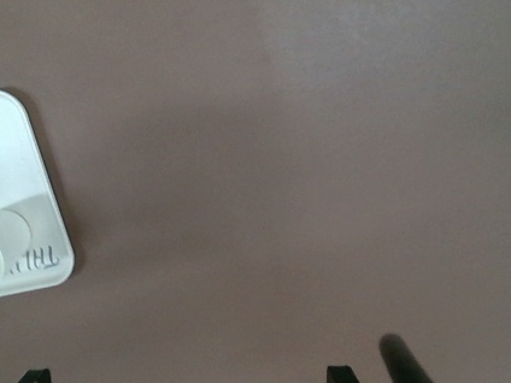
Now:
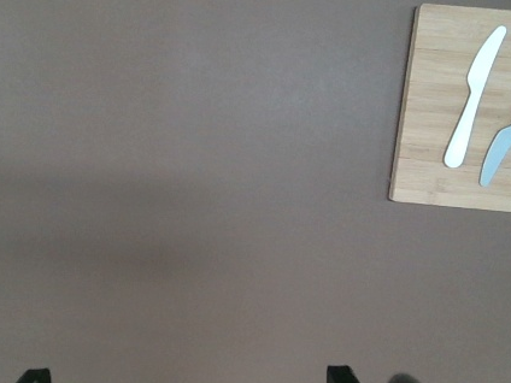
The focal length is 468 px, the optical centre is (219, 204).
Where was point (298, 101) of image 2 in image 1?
[459, 84]
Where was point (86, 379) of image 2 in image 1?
out of view
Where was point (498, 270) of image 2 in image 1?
out of view
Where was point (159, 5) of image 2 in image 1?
[252, 38]
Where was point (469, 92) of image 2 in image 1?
out of view
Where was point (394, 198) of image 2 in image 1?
out of view
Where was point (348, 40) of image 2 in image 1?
out of view
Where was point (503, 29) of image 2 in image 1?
out of view
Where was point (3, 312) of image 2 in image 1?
out of view
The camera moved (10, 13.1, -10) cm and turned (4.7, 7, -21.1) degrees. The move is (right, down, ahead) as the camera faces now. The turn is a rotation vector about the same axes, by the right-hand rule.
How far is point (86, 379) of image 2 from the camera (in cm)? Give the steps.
Same point in image 1: out of view, so can't triangulate
Depth: about 65.2 cm
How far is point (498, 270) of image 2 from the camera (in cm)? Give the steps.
Same point in image 1: out of view, so can't triangulate
Depth: about 61.0 cm
